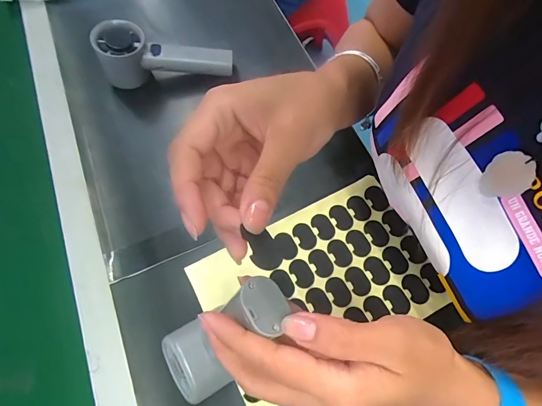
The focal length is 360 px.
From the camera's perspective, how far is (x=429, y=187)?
23.4 centimetres

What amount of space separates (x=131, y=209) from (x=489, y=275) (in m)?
0.336

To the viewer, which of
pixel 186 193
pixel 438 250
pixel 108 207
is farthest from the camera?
pixel 108 207

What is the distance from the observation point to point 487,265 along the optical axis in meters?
0.207

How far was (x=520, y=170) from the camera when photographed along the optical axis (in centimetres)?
18.8

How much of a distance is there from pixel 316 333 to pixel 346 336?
0.015 m

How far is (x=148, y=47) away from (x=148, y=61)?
0.016 metres

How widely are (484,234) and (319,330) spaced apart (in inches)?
4.56

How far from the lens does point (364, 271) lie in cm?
35.0

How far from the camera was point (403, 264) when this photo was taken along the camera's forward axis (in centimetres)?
35.1

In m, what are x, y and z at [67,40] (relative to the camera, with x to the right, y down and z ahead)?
(-0.274, -0.219, 0.489)

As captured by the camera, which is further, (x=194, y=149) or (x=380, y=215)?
(x=380, y=215)

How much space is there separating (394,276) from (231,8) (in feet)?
1.459

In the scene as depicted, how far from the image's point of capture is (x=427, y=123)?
224 mm

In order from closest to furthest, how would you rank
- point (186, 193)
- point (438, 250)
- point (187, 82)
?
point (186, 193) < point (438, 250) < point (187, 82)

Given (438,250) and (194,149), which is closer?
(194,149)

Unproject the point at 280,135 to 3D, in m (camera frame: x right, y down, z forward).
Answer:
(0.005, -0.035, 0.187)

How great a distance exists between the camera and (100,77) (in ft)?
1.631

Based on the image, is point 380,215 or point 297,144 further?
point 380,215

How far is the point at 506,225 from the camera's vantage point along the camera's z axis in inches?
7.82

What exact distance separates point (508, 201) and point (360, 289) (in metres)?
0.174

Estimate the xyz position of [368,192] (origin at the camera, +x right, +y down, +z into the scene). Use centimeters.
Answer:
(10.5, -1.1, 38.4)

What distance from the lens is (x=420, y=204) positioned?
0.238 m
